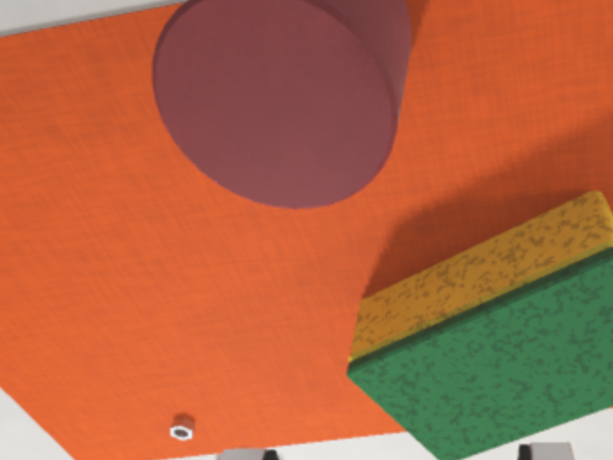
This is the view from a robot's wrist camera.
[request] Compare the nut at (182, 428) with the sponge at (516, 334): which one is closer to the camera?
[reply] The sponge.
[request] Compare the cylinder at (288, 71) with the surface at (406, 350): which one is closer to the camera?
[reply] The cylinder at (288, 71).
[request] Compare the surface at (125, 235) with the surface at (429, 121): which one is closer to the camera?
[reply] The surface at (429, 121).
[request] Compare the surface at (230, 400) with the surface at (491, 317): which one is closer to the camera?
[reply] The surface at (491, 317).
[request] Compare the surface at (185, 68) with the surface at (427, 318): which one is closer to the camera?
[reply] The surface at (185, 68).
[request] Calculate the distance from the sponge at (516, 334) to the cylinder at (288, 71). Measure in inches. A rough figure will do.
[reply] 4 inches.
